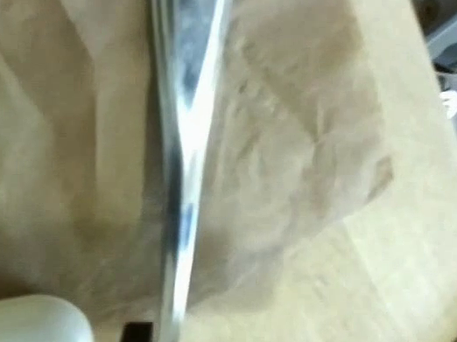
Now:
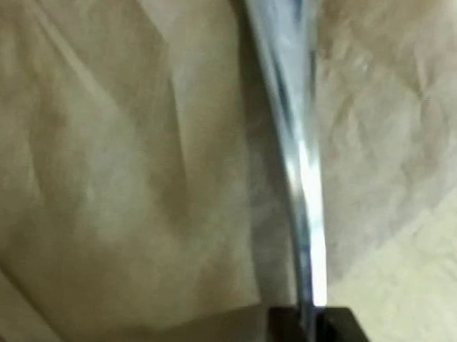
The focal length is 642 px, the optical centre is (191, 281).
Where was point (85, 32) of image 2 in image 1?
[16, 42]
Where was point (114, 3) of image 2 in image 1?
[47, 19]
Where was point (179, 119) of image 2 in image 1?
[97, 134]
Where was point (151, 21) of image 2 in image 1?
[82, 41]
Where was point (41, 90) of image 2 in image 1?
out of view
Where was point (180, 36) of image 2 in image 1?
[108, 59]
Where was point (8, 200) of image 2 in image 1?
out of view
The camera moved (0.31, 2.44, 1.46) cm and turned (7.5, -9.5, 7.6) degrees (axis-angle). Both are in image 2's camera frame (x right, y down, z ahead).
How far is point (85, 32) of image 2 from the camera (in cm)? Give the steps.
Same point in image 1: (16, 42)
Lens distortion: small
Without the rotation = (16, 42) rotated by (-7.5, 9.5, -7.6) degrees = (108, 156)
Parallax in y = 156 − 32 = 124 px
Pixels from centre = 156 − 281 = -125 px
Depth = (focal length × move down − pixels from centre × move ahead) ÷ parallax = (642 × 2.44 − (-125) × 1.46) ÷ 124 = (1566.48 − (-182.5)) ÷ 124 = 1748.98 ÷ 124 = 14.1 cm
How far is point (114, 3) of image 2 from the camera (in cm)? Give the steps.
Same point in image 1: (47, 19)
Lens distortion: small
Without the rotation = (47, 19) rotated by (-7.5, 9.5, -7.6) degrees = (134, 131)
Parallax in y = 131 − 3 = 128 px
Pixels from centre = 131 − 281 = -150 px
Depth = (focal length × move down − pixels from centre × move ahead) ÷ parallax = (642 × 2.44 − (-150) × 1.46) ÷ 128 = (1566.48 − (-219)) ÷ 128 = 1785.48 ÷ 128 = 13.9 cm
